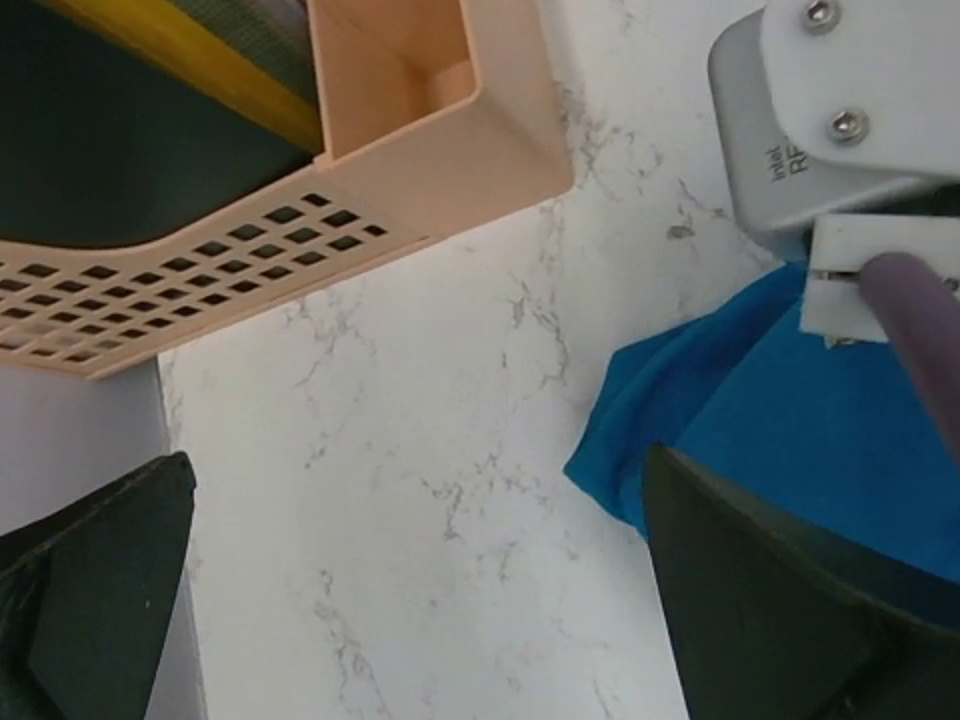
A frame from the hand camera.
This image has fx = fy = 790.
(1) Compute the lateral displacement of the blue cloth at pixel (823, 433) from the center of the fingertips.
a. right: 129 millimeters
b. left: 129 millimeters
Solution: a. right: 129 millimeters
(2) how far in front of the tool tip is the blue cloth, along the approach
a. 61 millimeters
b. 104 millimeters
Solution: a. 61 millimeters
